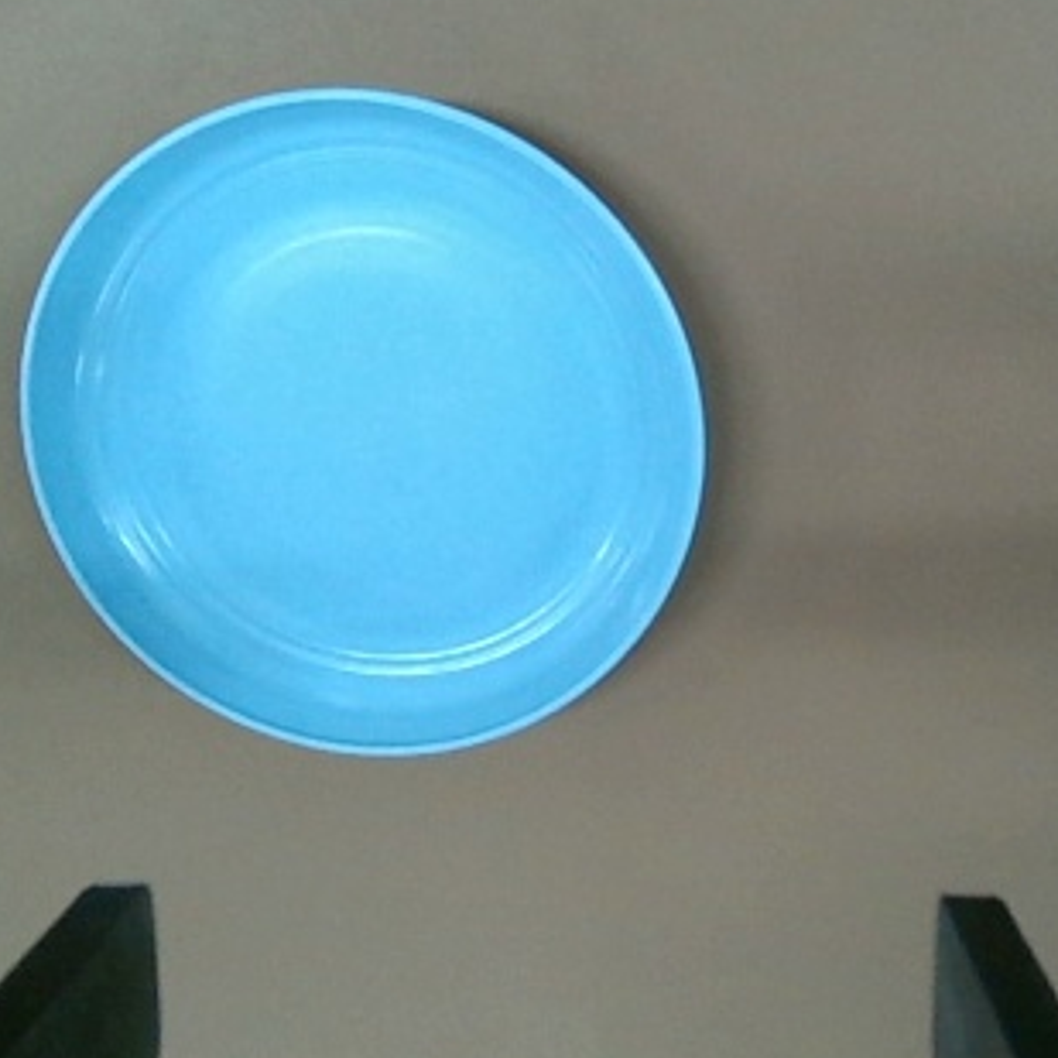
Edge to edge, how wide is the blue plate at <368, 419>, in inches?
It's about 7.8 inches across.
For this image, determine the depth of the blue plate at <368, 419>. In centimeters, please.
It's about 39.7 centimeters away.
